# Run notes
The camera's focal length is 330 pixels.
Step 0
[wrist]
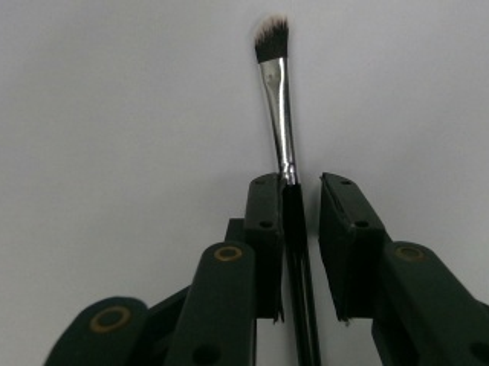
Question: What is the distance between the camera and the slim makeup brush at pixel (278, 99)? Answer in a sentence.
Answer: The estimated depth of the slim makeup brush at pixel (278, 99) from the camera is 4.3 in.

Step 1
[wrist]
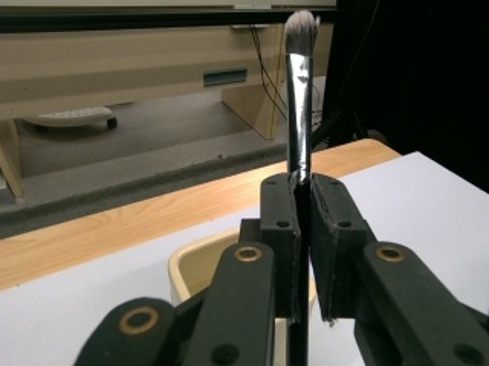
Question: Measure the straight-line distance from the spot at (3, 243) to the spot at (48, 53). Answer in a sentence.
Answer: Going straight from the spot at (3, 243) to the spot at (48, 53) covers 38.5 in.

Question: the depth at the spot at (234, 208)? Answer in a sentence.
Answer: The spot at (234, 208) appears at a camera distance of 17.9 in.

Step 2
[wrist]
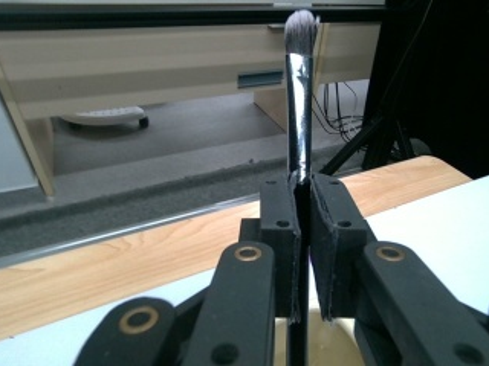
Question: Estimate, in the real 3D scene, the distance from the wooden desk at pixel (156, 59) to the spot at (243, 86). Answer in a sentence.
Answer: A string stretched from the wooden desk at pixel (156, 59) to the spot at (243, 86) would measure 14.5 in.

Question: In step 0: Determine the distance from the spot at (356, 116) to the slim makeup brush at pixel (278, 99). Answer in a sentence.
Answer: From the spot at (356, 116) to the slim makeup brush at pixel (278, 99) it is 1.0 in.

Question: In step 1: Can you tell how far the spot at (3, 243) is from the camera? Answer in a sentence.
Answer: The camera is separated from the spot at (3, 243) by 15.5 in.

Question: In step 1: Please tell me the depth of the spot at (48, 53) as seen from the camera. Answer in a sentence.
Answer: The image puts the spot at (48, 53) at a depth of 45.0 in.

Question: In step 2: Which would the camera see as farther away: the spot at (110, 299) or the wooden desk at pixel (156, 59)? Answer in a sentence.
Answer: Of the spot at (110, 299) and the wooden desk at pixel (156, 59), the one farther from the camera is the wooden desk at pixel (156, 59).

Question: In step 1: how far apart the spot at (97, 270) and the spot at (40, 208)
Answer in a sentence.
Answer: A straight line from the spot at (97, 270) to the spot at (40, 208) would be 45.3 in long.

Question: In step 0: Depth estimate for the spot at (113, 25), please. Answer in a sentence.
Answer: The spot at (113, 25) lies at roughly 4.4 in from the camera.

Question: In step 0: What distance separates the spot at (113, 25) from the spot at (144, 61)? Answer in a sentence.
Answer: The distance from the spot at (113, 25) to the spot at (144, 61) is 0.6 in.

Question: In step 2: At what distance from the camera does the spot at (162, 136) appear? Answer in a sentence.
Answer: Looking through the camera, the spot at (162, 136) is about 68.0 in away.

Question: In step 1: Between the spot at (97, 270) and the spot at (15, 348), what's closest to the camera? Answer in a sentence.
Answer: Of the spot at (97, 270) and the spot at (15, 348), the lower depth value goes to the spot at (15, 348).

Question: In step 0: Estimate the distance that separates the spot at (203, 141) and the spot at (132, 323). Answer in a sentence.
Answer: From the spot at (203, 141) to the spot at (132, 323) it is 2.7 in.

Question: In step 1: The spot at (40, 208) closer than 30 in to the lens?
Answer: no

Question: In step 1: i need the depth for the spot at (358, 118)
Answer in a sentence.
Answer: From the lens, the spot at (358, 118) is about 58.1 in away.

